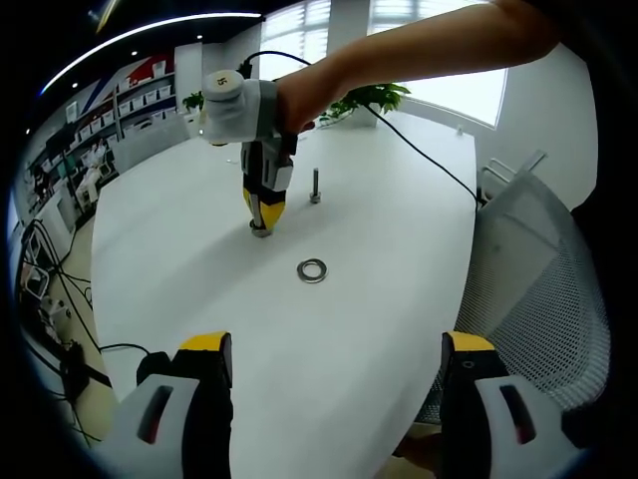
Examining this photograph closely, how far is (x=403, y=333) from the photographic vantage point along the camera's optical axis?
19.3 centimetres

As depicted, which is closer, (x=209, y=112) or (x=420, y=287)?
(x=209, y=112)

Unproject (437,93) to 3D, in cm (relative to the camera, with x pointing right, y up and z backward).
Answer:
(131.2, 185.0, -184.3)

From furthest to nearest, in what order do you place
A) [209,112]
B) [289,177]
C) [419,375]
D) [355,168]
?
[355,168] → [289,177] → [419,375] → [209,112]

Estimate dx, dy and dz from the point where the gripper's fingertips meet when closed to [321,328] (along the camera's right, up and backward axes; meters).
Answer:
(-0.012, -0.024, -0.079)

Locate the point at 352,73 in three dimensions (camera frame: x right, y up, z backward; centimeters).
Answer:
(2.2, 17.1, -15.9)

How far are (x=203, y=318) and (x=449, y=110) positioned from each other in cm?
288.4

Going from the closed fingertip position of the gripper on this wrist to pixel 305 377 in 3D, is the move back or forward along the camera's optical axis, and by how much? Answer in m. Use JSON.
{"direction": "forward", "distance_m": 0.042}

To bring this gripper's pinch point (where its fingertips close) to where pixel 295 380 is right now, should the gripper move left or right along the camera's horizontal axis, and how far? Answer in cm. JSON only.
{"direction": "left", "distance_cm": 3.3}

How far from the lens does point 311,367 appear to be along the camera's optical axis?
165 millimetres

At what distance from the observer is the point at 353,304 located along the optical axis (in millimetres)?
217

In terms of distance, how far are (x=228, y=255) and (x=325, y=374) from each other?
18.9 cm

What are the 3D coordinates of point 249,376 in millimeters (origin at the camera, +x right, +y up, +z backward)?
(-71, -118, -151)

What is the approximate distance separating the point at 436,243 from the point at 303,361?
0.832 ft

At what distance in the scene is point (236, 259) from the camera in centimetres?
25.2

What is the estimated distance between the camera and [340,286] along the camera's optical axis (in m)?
0.234

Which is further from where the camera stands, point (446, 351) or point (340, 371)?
point (340, 371)

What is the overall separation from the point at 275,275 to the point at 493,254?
1.112 feet

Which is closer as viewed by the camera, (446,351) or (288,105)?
(446,351)

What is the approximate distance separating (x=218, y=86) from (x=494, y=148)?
282.6cm

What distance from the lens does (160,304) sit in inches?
7.36

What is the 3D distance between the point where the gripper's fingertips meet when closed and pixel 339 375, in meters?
0.073

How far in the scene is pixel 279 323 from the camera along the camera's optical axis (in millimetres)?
195

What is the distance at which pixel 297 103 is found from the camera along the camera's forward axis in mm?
170

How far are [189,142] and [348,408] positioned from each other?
3.502 ft

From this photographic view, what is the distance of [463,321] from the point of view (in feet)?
0.666

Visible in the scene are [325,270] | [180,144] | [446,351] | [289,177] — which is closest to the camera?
[446,351]
